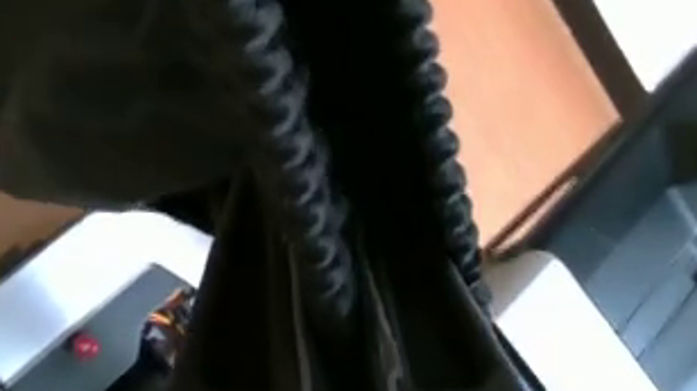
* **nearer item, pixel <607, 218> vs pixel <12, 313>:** pixel <607, 218>
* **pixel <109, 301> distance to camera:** 34.5 inches
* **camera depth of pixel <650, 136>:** 16.5 inches
